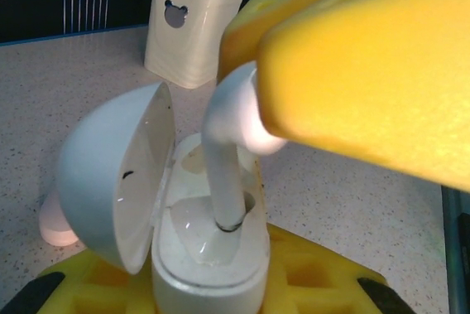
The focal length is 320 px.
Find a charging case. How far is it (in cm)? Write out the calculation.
Location: (134, 191)
Opposite edges: (84, 118), (264, 290)
Size in the image = √((264 - 84)² + (290 - 118)²) = 249 px
Real size ≈ 4.2 cm
Depth = focal length · real size / size in the image = 320 · 4.2 / 249 = 5.4 cm
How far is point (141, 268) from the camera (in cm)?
6.2
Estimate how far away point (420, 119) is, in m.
0.039
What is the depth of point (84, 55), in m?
0.593
